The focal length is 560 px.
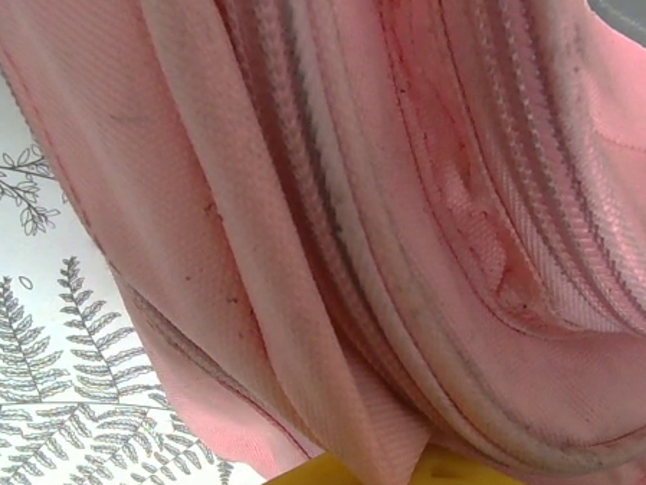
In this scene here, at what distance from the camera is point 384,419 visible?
3.08 inches

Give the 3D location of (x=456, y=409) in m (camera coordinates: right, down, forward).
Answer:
(0.020, 0.025, 0.082)

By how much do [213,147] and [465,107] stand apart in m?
0.038

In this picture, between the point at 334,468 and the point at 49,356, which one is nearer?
the point at 334,468

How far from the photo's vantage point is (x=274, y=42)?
72mm

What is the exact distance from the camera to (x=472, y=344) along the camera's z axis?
0.273 ft

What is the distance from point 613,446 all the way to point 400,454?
0.048 meters

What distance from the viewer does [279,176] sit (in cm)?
7.7

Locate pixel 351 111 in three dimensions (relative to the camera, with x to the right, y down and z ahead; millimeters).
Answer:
(4, -17, 75)

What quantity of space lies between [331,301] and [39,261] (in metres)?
0.147

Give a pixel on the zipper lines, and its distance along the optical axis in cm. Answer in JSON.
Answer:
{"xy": [350, 207], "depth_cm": 7.6}

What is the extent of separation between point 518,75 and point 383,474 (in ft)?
0.199

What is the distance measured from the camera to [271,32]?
72 millimetres

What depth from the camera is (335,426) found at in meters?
0.075

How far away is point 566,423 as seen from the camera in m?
0.091

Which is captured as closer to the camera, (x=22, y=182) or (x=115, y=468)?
(x=22, y=182)

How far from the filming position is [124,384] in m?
0.213

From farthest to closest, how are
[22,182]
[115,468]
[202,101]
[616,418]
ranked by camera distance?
1. [115,468]
2. [22,182]
3. [616,418]
4. [202,101]
